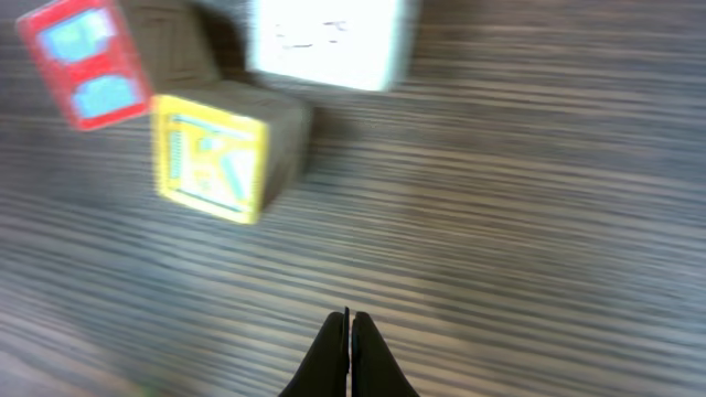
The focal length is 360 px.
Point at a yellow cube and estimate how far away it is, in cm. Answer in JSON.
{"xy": [232, 127], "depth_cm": 8.5}
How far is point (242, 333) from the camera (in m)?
0.161
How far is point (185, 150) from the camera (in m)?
0.091
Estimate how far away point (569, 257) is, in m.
0.107
